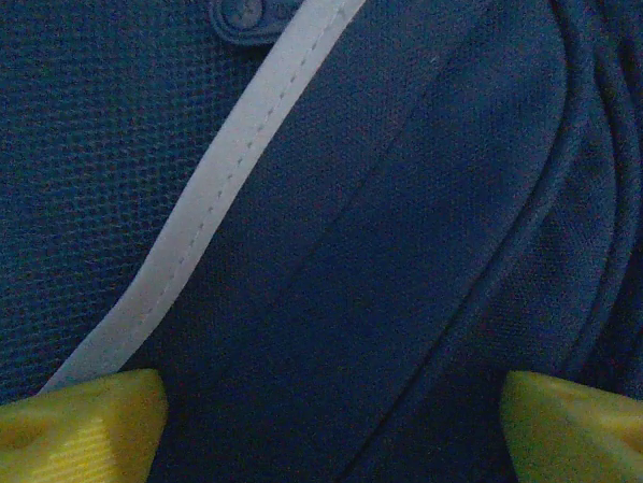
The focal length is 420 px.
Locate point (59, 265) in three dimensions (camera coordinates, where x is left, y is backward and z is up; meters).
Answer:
(0.054, -0.086, -0.005)

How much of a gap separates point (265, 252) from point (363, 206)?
0.078 ft

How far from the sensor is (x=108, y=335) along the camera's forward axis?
3.30 inches

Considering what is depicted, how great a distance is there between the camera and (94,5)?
0.083 m

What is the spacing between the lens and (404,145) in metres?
0.091

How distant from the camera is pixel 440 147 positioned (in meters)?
0.093

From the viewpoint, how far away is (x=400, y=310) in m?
0.093

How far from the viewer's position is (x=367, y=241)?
93 millimetres

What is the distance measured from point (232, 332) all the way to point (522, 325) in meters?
0.066

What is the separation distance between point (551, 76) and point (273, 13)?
2.47 inches

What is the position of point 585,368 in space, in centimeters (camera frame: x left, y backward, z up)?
(-6.3, -9.9, -3.0)

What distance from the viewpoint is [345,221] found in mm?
92

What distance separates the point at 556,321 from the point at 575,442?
0.036 meters

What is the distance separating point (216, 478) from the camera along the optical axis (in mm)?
94

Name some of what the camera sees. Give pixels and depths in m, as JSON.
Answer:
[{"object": "round snap", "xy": [241, 4], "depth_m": 0.083}]
